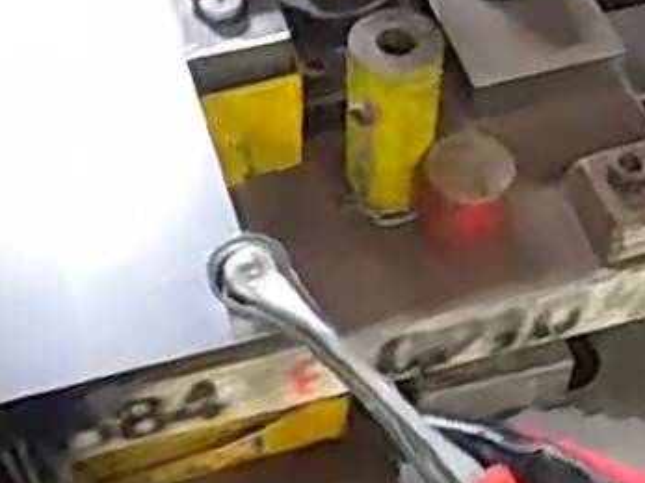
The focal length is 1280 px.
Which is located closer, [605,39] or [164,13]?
[164,13]

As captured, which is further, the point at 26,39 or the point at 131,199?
the point at 26,39

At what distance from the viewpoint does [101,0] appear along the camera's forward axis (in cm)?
57.5

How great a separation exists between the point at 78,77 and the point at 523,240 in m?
0.220

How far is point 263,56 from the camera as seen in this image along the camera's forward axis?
1.840 ft

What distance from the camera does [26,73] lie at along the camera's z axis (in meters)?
0.553

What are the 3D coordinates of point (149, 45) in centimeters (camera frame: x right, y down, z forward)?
(-7.6, -8.7, 55.9)

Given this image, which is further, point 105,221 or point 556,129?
point 556,129

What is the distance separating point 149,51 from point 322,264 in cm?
15.2

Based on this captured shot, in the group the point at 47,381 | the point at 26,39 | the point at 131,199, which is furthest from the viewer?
the point at 26,39

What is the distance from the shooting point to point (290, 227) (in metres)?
0.653

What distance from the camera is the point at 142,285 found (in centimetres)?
48.7

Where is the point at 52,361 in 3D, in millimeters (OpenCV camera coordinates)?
(-98, 44, 466)

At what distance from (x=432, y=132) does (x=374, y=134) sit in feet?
0.100

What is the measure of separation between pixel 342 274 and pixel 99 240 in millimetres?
177

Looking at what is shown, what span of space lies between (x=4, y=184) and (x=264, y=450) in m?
0.209

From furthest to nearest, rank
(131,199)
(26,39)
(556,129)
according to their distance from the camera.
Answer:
1. (556,129)
2. (26,39)
3. (131,199)

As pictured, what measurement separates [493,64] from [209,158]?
0.180 meters

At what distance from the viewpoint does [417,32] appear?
1.823 feet

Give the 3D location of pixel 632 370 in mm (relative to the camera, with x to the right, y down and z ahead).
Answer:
(165, 68, 703)

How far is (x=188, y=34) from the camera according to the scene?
0.560 meters

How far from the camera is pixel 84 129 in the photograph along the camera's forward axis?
533mm

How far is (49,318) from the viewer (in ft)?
1.565
